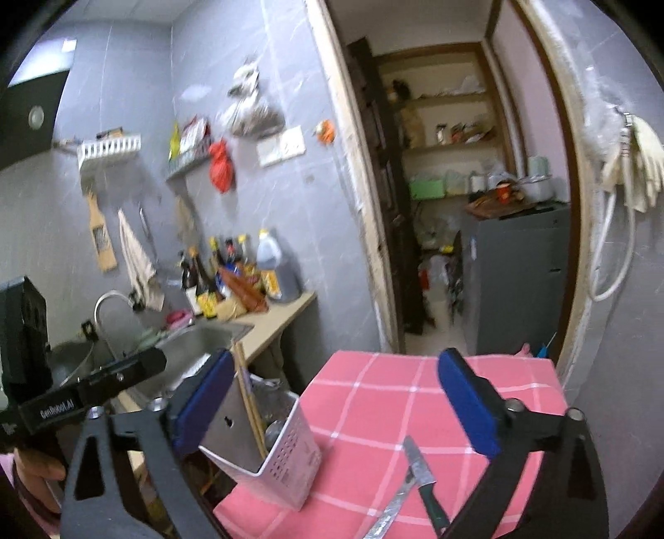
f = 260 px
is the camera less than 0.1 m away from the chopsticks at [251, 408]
No
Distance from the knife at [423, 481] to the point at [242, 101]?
About 0.979 m
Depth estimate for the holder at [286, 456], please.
About 0.225 m
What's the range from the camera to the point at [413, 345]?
About 1.612 m
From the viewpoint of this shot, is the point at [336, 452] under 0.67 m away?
Yes
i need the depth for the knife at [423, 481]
About 0.232 m
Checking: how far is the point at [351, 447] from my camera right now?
About 0.317 m
